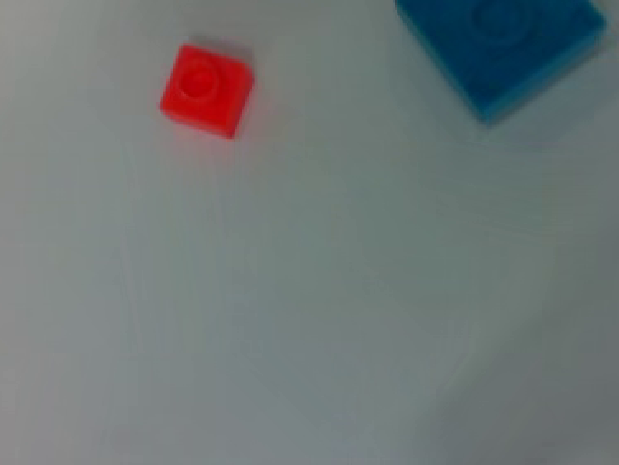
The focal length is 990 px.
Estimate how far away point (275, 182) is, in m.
0.224
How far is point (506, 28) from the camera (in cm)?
21.4
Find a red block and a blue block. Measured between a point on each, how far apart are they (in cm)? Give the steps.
Red block: at (208, 88), depth ~ 22.0 cm
Blue block: at (501, 15), depth ~ 21.5 cm
Gap in the image plane ~ 6.5 cm
Depth gap = 22.0 - 21.5 = 0.5 cm
Straight-line distance = sqrt(gap in the image plane**2 + depth gap**2) = sqrt(6.5**2 + 0.5**2) = 6.5 cm
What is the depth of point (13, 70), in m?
0.236
